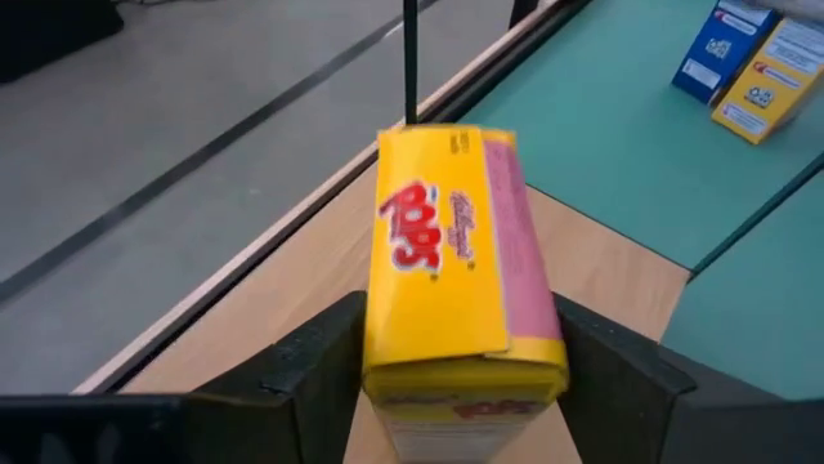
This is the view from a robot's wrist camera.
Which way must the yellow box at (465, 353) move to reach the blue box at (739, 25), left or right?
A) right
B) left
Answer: A
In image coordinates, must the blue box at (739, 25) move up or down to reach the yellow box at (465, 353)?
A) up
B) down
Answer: B
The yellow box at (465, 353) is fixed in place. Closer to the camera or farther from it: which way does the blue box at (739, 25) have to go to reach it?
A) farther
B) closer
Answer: B
